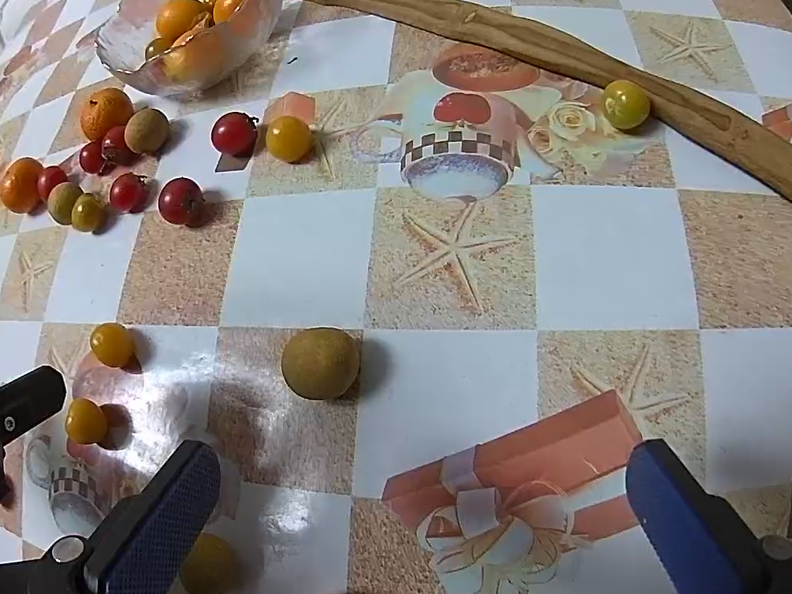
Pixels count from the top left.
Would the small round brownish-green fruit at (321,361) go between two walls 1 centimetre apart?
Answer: No
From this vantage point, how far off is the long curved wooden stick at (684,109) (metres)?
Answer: Its depth is about 0.186 metres.
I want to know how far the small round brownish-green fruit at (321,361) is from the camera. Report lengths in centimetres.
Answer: 16.5 centimetres, roughly.
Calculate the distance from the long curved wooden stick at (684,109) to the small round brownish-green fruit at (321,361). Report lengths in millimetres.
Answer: Straight line: 192 millimetres.
